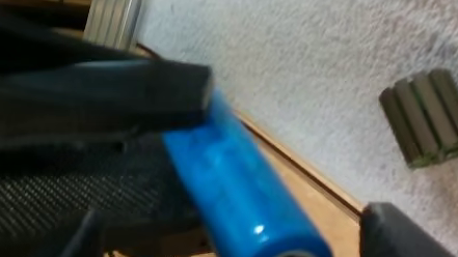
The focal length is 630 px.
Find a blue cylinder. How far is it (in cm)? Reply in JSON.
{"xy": [259, 228], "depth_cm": 10.7}
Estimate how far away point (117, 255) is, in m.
0.63
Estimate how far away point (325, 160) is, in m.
0.42
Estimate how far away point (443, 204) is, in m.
0.35
